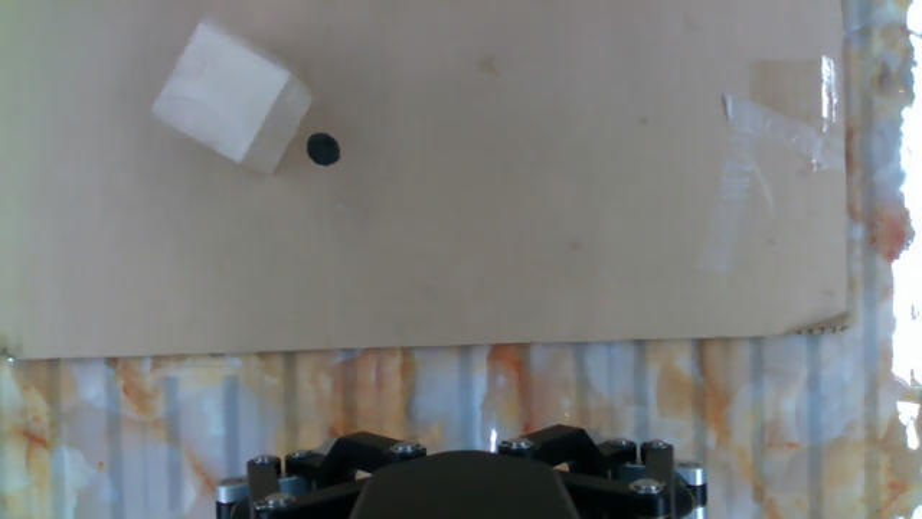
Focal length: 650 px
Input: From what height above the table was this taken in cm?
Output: The camera is at 44.2 centimetres.
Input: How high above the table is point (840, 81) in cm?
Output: Its height is 0.0 centimetres.
